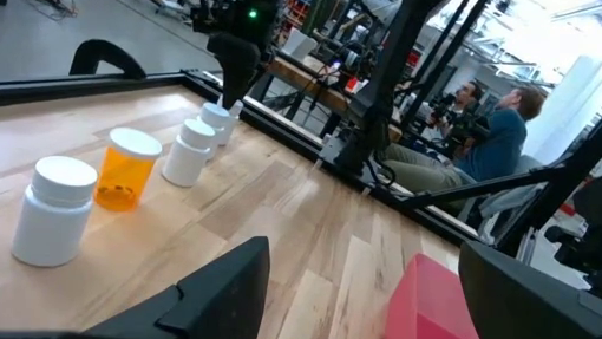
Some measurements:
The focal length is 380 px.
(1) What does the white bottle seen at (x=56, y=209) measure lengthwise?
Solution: 7.8 centimetres
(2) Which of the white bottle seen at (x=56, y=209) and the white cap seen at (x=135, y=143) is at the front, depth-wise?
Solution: the white bottle
